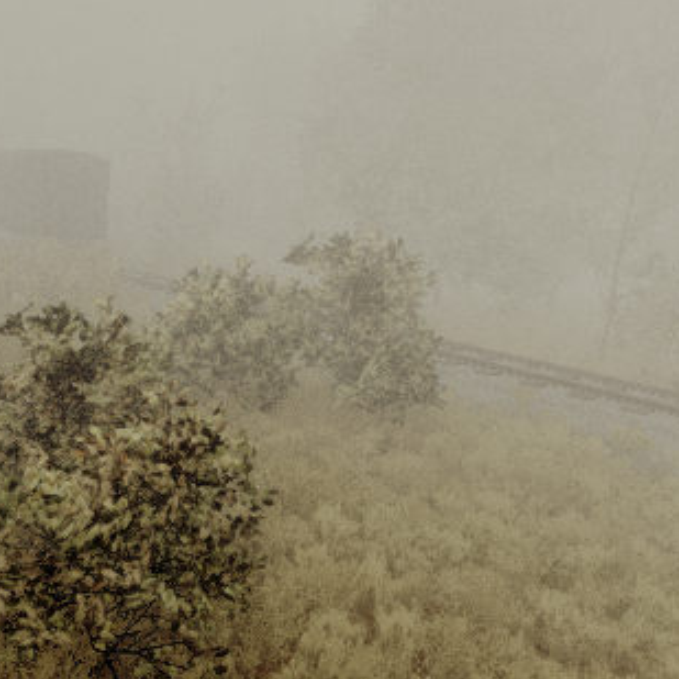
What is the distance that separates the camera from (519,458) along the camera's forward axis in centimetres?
1109

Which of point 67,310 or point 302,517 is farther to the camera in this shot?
point 302,517

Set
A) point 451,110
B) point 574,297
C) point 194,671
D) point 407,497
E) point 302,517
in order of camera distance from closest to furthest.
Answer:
point 194,671
point 302,517
point 407,497
point 451,110
point 574,297

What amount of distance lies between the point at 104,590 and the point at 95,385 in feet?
9.11

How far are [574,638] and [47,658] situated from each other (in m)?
4.75

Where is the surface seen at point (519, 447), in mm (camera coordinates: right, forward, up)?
(3034, 13083, -1914)

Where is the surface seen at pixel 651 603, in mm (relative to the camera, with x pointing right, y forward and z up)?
(2871, 7231, -2515)

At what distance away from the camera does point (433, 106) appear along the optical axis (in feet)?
89.5

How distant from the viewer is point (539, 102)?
26.7m

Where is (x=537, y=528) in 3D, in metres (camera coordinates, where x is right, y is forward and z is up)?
(2.33, 9.14, -2.34)

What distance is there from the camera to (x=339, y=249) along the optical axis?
13.1 m

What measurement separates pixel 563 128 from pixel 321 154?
1095cm

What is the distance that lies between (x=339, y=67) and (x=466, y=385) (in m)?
22.3

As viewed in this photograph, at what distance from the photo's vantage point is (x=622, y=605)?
26.3ft

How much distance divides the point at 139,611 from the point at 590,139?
24.4 m

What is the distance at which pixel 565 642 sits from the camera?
6753 mm

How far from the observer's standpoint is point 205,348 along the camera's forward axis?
12095mm

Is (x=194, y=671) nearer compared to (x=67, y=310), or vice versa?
(x=194, y=671)

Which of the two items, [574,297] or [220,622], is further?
[574,297]

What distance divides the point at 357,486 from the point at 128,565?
536 cm

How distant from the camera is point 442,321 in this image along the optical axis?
85.0 ft

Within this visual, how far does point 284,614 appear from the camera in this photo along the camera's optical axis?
610cm

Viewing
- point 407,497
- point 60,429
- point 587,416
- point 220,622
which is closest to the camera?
point 220,622
